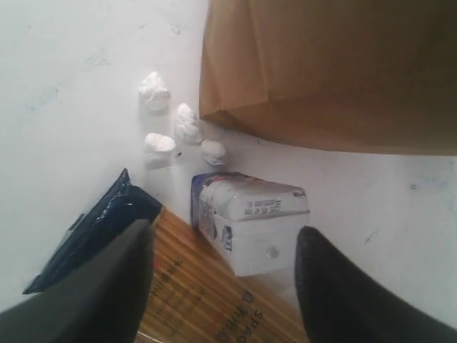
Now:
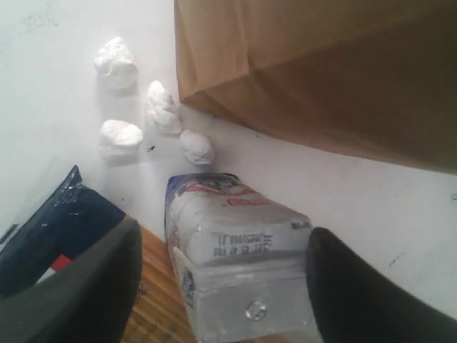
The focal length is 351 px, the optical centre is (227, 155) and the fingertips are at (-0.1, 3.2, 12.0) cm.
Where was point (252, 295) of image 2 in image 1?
[269, 240]
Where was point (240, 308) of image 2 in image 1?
[262, 249]
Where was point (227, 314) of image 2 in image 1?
[254, 253]
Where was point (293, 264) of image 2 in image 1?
[296, 219]
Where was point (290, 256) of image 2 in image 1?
[293, 214]
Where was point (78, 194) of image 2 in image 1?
[129, 190]
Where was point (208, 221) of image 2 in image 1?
[239, 193]
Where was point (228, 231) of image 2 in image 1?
[253, 199]
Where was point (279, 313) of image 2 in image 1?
[286, 254]
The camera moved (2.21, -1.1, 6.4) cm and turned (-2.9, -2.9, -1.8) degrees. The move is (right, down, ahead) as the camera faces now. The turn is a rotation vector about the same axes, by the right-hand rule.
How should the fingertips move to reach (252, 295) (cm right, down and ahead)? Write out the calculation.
Match in image 1: (269, 240)
Lens distortion: small
With the camera's turn undone = (269, 240) rotated by (2.9, 2.9, 1.8) degrees = (284, 223)
Parallax in y = 223 - 295 = -72 px
Pixels from centre = 223 - 155 = 68 px
Depth = (focal length × move down - pixels from centre × move ahead) / parallax = (351 × (-1.1) - 68 × 6.4) / (-72) = (-386.1 - 435.2) / (-72) = -821.3 / (-72) = 11.4 cm
Right of the camera = (x - centre x) × depth / focal length = (252 - 227) × 11.4 / 351 = 0.8 cm
Down from the camera = (y - centre y) × depth / focal length = (295 - 155) × 11.4 / 351 = 4.5 cm
Offset = (right, down, depth) - fingertips = (0.8, 4.5, 11.4) - (-0.1, 3.2, 12.0) = (0.9, 1.3, -0.6) cm
Is that point where the fingertips would close? yes
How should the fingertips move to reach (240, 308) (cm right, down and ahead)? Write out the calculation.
Match in image 1: (262, 249)
Lens distortion: small
With the camera's turn undone = (262, 249) rotated by (2.9, 2.9, 1.8) degrees = (277, 232)
Parallax in y = 232 - 308 = -76 px
Pixels from centre = 232 - 155 = 77 px
Depth = (focal length × move down - pixels from centre × move ahead) / parallax = (351 × (-1.1) - 77 × 6.4) / (-76) = (-386.1 - 492.8) / (-76) = -878.9 / (-76) = 11.6 cm
Right of the camera = (x - centre x) × depth / focal length = (240 - 227) × 11.6 / 351 = 0.4 cm
Down from the camera = (y - centre y) × depth / focal length = (308 - 155) × 11.6 / 351 = 5.1 cm
Offset = (right, down, depth) - fingertips = (0.4, 5.1, 11.6) - (-0.1, 3.2, 12.0) = (0.5, 1.9, -0.4) cm
Is that point where the fingertips would close? maybe
